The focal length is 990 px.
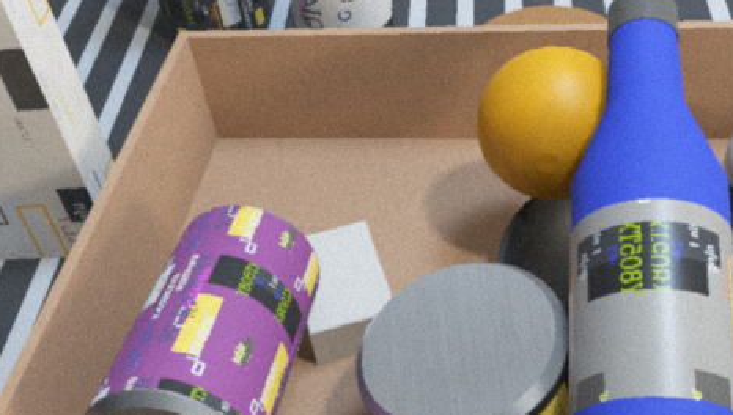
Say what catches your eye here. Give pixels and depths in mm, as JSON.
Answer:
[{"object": "box", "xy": [345, 291], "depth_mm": 460}, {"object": "can", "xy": [467, 370], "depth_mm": 363}, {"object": "bottle", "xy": [655, 319], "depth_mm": 326}]

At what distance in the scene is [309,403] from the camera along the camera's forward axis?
0.446m

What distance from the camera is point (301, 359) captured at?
0.465m

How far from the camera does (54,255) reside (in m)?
0.543

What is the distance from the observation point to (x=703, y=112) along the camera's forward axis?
527 millimetres

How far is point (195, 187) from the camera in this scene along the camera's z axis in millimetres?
562

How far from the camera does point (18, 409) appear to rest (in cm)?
38.3

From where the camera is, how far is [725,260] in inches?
13.66
